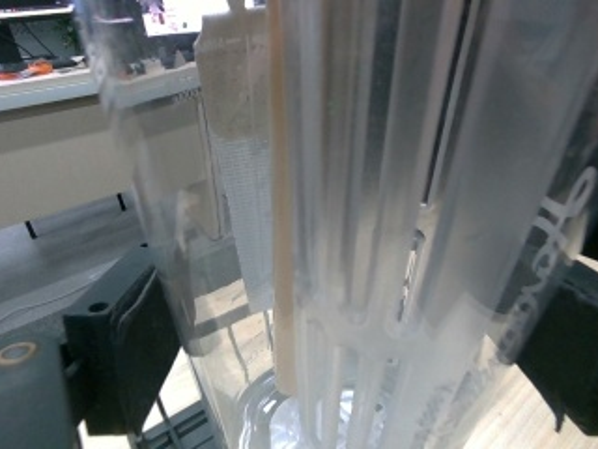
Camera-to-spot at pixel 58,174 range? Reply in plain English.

1.34 m from the camera.

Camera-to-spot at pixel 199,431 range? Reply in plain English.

0.26 m from the camera.

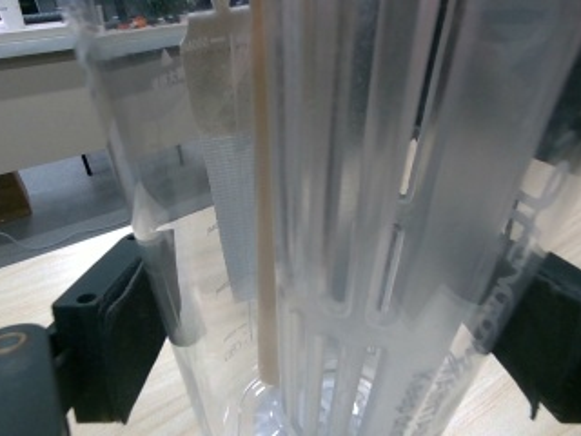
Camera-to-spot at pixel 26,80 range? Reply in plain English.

1.24 m from the camera.

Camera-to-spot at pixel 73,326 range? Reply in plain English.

0.07 m from the camera.

